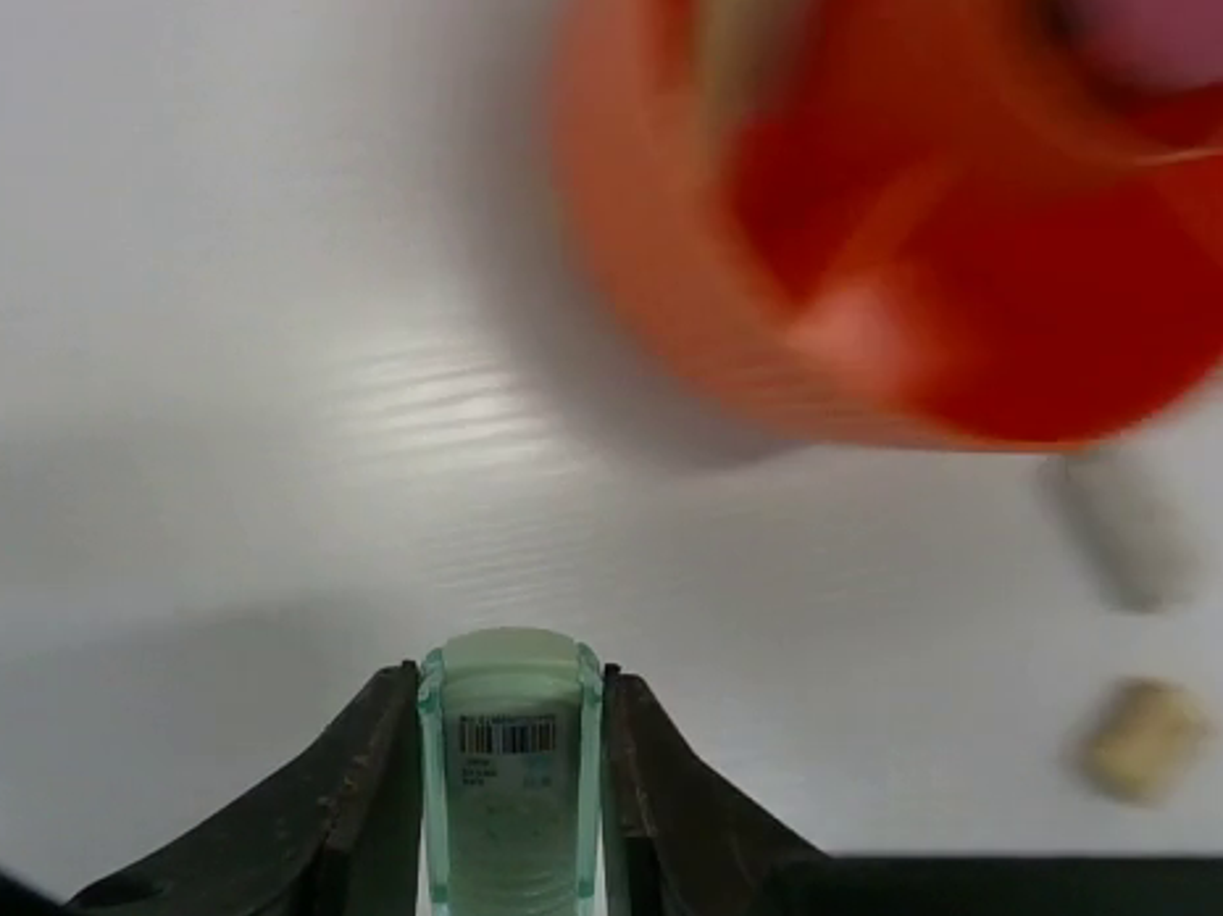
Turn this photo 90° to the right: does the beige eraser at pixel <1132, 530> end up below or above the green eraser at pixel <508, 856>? below
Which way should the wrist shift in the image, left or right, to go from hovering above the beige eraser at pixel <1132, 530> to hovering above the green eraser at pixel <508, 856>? left
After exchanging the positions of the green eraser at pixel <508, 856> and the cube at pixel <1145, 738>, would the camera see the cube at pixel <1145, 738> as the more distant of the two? no
